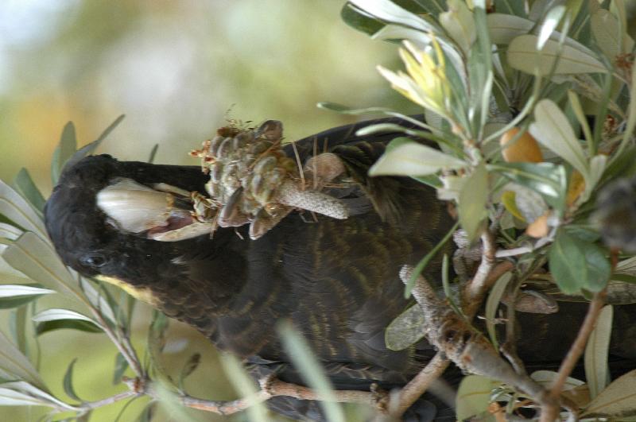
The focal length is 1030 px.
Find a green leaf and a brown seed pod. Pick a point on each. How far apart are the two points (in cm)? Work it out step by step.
Green leaf: pixel (549, 56), depth ≈ 55.4 cm
Brown seed pod: pixel (257, 180), depth ≈ 60.1 cm
Offset in the image plane ≈ 17.3 cm
Depth offset = 60.1 - 55.4 = 4.7 cm
Distance = sqrt(offset in the image plane^2 + depth offset^2) = sqrt(17.3^2 + 4.7^2) = 17.9 cm
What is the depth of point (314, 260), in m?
0.729
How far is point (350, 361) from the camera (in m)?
0.737
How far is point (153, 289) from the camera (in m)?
0.740
